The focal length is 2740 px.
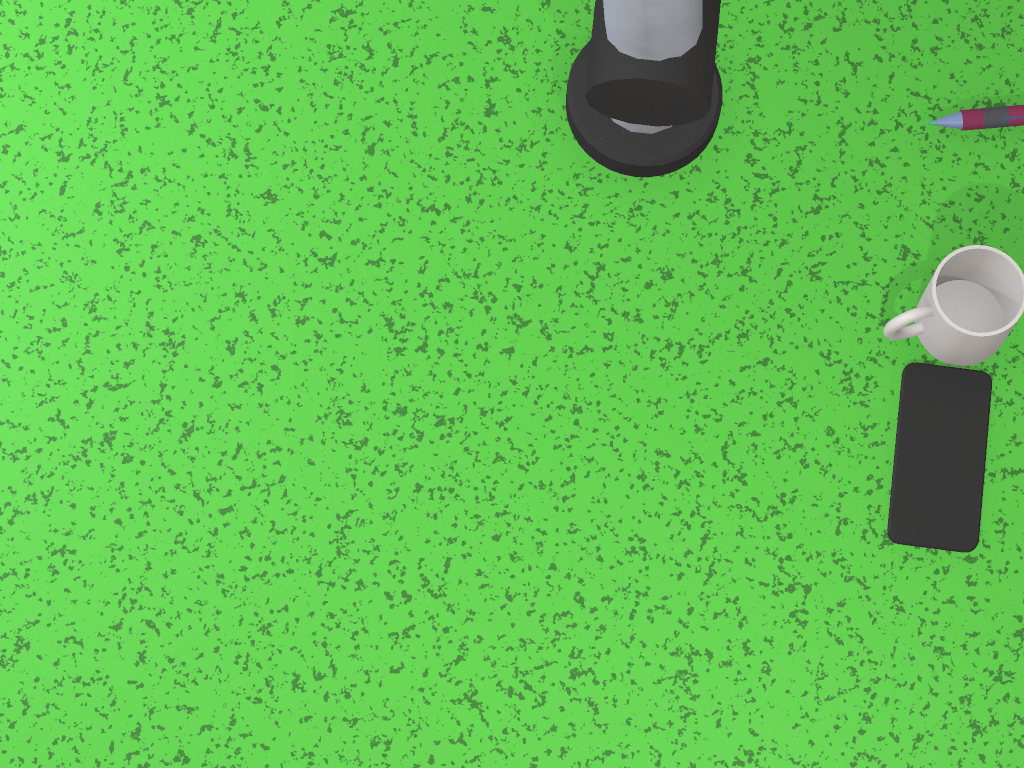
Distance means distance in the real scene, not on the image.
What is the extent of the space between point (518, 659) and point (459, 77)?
0.498 meters

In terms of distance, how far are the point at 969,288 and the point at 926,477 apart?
0.168 m

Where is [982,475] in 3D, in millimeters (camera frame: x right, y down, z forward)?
(381, 74, 2220)

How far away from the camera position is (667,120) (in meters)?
2.188

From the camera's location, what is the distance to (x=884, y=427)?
2237mm

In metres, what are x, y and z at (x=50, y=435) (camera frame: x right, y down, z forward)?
(-0.374, 0.042, 2.223)

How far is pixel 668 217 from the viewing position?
2.283 metres

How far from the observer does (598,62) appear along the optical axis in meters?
2.138

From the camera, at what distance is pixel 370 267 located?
2.266 meters

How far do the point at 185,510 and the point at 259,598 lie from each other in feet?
0.310

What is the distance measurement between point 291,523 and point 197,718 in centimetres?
17.3

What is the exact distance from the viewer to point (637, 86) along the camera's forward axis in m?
2.126

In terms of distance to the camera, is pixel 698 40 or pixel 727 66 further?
pixel 727 66

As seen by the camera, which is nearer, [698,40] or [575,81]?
[698,40]

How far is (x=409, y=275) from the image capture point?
2.265 metres

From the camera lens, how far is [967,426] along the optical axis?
2230 mm
